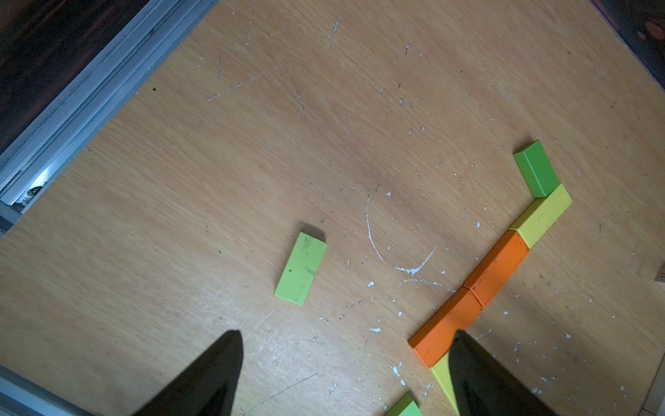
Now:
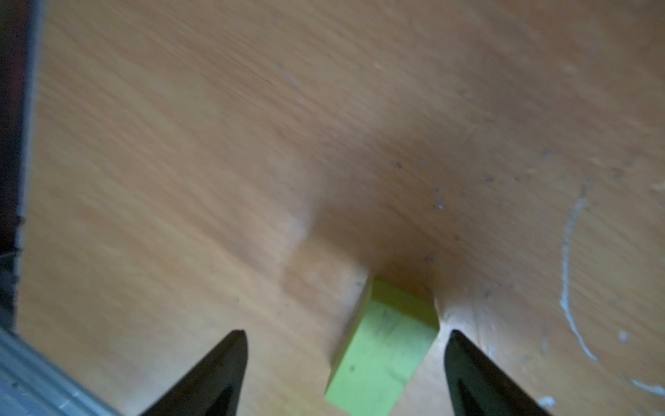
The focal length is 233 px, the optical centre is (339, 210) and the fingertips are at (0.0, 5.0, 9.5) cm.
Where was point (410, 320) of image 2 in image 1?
[316, 240]
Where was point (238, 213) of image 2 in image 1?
[231, 199]
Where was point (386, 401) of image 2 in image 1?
[305, 286]
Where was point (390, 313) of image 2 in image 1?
[308, 237]
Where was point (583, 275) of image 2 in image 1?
[373, 225]
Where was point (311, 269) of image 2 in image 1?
[268, 229]
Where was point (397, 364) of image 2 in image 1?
[310, 264]
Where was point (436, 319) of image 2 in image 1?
[326, 243]
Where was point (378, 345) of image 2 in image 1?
[302, 254]
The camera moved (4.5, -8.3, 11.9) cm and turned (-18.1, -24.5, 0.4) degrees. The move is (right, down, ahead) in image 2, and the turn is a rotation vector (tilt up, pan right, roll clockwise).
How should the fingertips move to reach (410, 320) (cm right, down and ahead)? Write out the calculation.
Same point in image 1: (316, 240)
Lens distortion: small
Corrected for the turn = (316, 240) rotated by (18.1, 24.5, -0.4) degrees = (420, 164)
Disparity in y = 164 - 320 = -156 px
Pixels from centre = 164 - 210 = -46 px
Depth = (focal length × move down - pixels from centre × move ahead) / disparity = (233 × (-8.3) - (-46) × 11.9) / (-156) = (-1933.9 - (-547.4)) / (-156) = -1386.5 / (-156) = 8.9 cm
Right of the camera ≈ 2.7 cm
Down from the camera ≈ 3.9 cm
From the fingertips = (right, down, depth) - fingertips = (2.7, 3.9, 8.9) - (0.0, 5.0, 9.5) = (2.7, -1.1, -0.6) cm
Between the fingers? maybe
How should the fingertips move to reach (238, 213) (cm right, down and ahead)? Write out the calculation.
Same point in image 1: (231, 199)
Lens distortion: small
Corrected for the turn = (231, 199) rotated by (18.1, 24.5, -0.4) degrees = (335, 126)
Disparity in x = 335 - 238 = 97 px
Pixels from centre = 335 - 339 = -4 px
Depth = (focal length × move right - pixels from centre × move ahead) / disparity = (233 × 4.5 - (-4) × 11.9) / 97 = (1048.5 - (-47.6)) / 97 = 1096.1 / 97 = 11.3 cm
Right of the camera = (x - centre x) × depth / focal length = (238 - 339) × 11.3 / 233 = -4.9 cm
Down from the camera = (y - centre y) × depth / focal length = (213 - 210) × 11.3 / 233 = 0.1 cm
From the fingertips = (right, down, depth) - fingertips = (-4.9, 0.1, 11.3) - (0.0, 5.0, 9.5) = (-4.9, -4.9, 1.8) cm
Between the fingers? no
